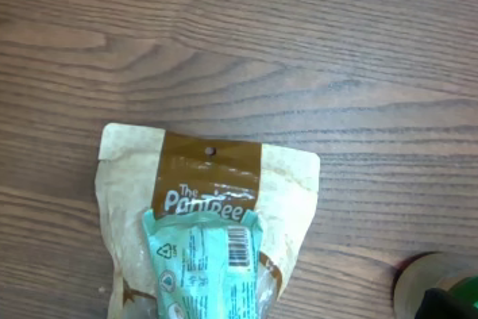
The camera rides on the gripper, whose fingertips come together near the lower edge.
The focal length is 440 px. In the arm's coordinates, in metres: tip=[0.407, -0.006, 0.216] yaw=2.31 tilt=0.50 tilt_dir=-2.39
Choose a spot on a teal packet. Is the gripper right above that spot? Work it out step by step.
Teal packet: pixel (203, 245)
Where the gripper would land: (200, 219)
Offset right in the image ≈ 0.002 m
Offset up in the image ≈ -0.015 m
Image right, in the arm's axes = (cos(yaw), sin(yaw)) = (cos(2.31), sin(2.31)) = (-0.674, 0.739)
Image up, in the arm's axes = (-sin(yaw), cos(yaw)) = (-0.739, -0.674)
Move = offset right × image right + offset up × image up = 0.002 × (-0.674, 0.739) + (-0.015) × (-0.739, -0.674) = (0.010, 0.012) m
New position = tip + move = (0.407, -0.006) + (0.010, 0.012) = (0.417, 0.006) m
Distance to move = √(0.010² + 0.012²) = 0.016 m
Lined up (within 0.02 m)? 0.016 < 0.02, so yes
